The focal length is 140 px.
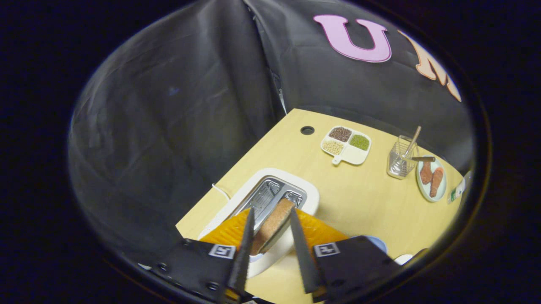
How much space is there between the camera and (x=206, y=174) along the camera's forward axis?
60.2 centimetres

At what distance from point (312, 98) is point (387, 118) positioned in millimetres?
388

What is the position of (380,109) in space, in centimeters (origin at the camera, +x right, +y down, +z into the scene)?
(46.9, -24.4, 44.3)

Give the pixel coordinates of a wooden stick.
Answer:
(417, 132)

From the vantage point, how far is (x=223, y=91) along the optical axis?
50.1cm

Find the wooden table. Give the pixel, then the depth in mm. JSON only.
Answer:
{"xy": [359, 198], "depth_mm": 296}

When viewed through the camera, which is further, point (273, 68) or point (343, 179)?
point (273, 68)

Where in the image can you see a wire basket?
(401,160)

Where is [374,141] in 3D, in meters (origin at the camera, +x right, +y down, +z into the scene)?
(0.365, -0.067, 0.404)

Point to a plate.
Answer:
[431,179]

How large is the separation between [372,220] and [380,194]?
0.284ft

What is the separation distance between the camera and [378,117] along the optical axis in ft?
1.581

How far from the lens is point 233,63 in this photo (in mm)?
460

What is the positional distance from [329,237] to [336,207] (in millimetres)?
258

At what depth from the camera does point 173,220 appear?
0.509 meters

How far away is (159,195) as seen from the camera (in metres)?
0.432

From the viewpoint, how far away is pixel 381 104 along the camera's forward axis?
420 millimetres

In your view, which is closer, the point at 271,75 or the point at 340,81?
the point at 340,81

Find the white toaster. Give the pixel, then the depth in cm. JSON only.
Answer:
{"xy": [270, 198], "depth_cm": 19.8}

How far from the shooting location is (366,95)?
438 millimetres

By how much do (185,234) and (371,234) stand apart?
0.524 metres

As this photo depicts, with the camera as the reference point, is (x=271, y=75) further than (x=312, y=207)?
Yes

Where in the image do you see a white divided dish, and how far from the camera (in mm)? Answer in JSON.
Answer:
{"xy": [346, 145], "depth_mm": 402}
